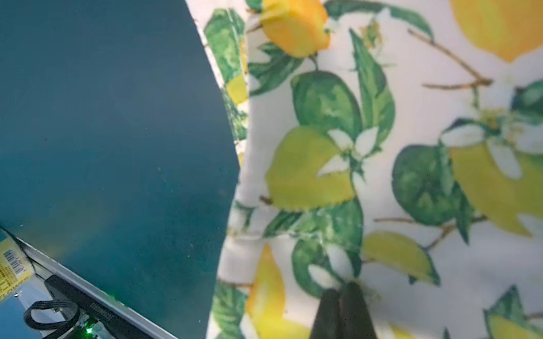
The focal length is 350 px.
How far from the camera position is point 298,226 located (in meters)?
0.111

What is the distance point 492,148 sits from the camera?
7.2 cm

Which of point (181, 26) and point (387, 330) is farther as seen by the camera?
point (181, 26)

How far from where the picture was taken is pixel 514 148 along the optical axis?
69mm

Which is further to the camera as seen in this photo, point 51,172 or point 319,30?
point 51,172

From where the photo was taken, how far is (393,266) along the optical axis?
0.098m

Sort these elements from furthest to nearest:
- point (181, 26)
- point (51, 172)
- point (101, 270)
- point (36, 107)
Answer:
point (101, 270), point (51, 172), point (36, 107), point (181, 26)

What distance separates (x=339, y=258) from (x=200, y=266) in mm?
142

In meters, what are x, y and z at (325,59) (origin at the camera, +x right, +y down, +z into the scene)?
(0.014, -0.026, 0.085)

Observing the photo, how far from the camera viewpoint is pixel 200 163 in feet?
0.567

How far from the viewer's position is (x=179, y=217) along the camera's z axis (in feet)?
0.699

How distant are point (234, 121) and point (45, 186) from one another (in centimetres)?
25.8

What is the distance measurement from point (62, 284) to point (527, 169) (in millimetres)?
477

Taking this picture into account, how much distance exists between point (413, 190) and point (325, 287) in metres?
0.041

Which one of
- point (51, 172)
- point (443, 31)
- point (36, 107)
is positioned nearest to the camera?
point (443, 31)

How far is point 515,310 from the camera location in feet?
0.274

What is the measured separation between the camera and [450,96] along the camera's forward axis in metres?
0.071

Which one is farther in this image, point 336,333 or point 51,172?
point 51,172

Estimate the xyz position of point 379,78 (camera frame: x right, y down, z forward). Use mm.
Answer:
(26, -20, 79)

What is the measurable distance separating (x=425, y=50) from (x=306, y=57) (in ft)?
0.100

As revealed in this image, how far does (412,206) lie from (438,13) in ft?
0.153

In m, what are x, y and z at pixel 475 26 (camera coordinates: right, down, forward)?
(0.040, -0.026, 0.061)

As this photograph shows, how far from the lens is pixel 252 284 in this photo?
0.121 meters
